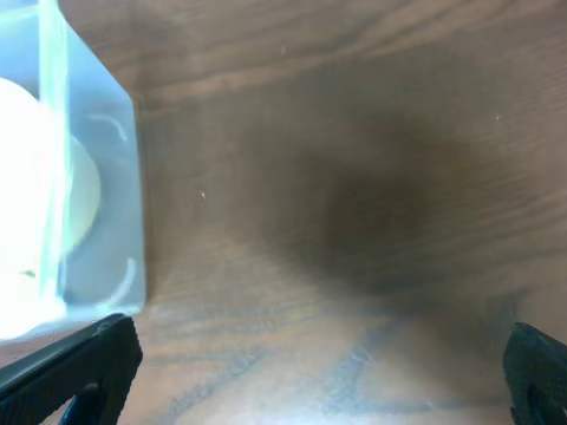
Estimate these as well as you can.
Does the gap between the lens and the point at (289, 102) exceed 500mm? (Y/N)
N.
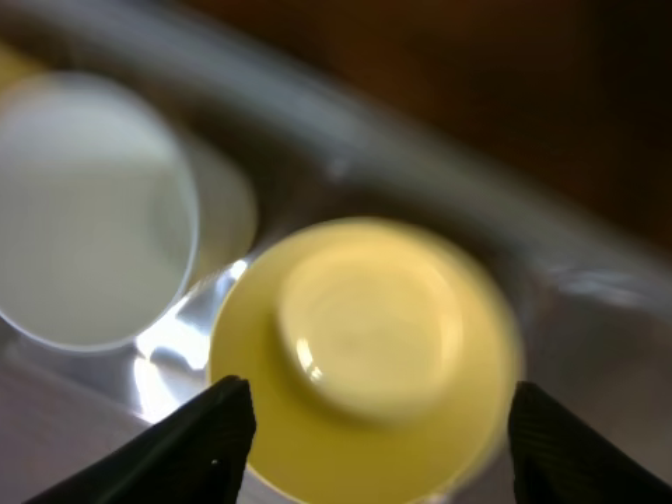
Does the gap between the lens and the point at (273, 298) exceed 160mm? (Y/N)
Y.
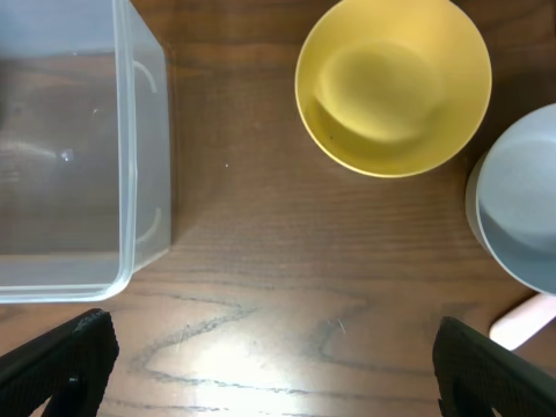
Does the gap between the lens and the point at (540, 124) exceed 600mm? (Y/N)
N.
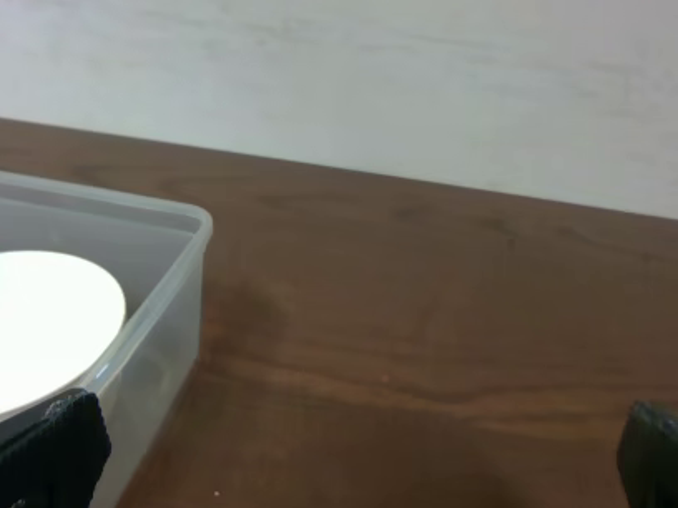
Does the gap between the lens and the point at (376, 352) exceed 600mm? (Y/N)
N.
